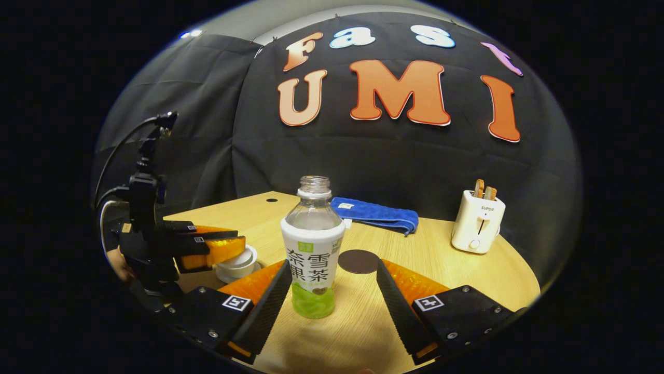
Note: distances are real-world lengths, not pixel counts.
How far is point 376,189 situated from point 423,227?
217mm

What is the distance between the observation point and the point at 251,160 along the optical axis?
2.749 ft

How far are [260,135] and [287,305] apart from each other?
0.865 metres

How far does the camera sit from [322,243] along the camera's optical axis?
0.121 m

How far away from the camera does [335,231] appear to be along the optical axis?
0.413 feet

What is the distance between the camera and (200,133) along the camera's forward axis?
2.248 feet

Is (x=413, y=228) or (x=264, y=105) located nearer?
(x=413, y=228)

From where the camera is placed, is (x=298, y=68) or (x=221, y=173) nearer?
(x=298, y=68)

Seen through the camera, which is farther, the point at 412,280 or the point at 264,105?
the point at 264,105

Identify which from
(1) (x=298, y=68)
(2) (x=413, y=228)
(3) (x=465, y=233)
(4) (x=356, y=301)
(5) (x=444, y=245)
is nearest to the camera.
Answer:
(4) (x=356, y=301)

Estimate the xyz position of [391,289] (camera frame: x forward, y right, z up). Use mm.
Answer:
(94, 41, -78)

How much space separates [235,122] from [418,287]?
4.044 feet

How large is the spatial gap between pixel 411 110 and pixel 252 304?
0.586 metres

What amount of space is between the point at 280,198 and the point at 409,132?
60.6cm

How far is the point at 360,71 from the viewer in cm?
46.4

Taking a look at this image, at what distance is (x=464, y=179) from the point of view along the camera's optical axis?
0.399 meters

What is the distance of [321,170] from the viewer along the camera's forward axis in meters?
0.658

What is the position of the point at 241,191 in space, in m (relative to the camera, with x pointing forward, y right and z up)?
(0.898, -0.553, -0.002)

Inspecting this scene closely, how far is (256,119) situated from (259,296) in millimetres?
969

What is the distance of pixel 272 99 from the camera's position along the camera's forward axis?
27.88 inches

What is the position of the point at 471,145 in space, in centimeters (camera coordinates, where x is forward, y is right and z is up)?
(35.5, 42.0, 15.8)

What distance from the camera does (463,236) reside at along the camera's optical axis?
0.294 m

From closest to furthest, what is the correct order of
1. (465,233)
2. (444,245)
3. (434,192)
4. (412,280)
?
(412,280) < (465,233) < (444,245) < (434,192)
